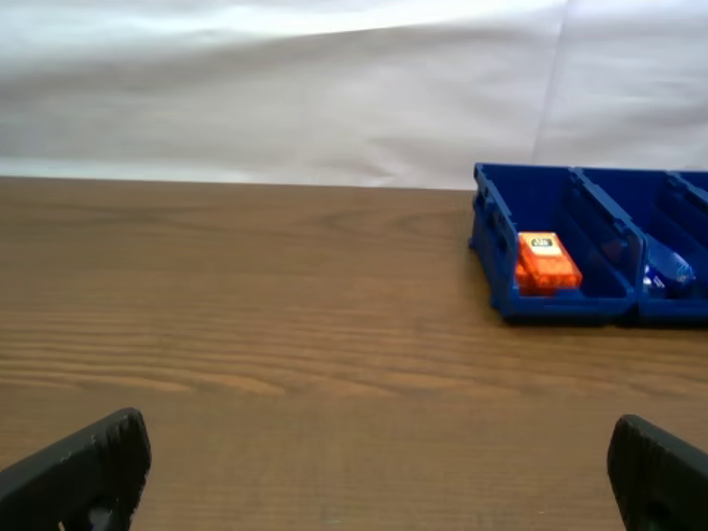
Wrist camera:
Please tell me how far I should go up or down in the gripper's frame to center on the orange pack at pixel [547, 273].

It's 9.9 centimetres down.

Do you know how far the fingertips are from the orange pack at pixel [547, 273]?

Distance is 31.5 centimetres.

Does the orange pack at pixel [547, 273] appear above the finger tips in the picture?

Yes.

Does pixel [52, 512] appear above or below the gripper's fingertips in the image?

In the image, pixel [52, 512] is below the gripper's fingertips.

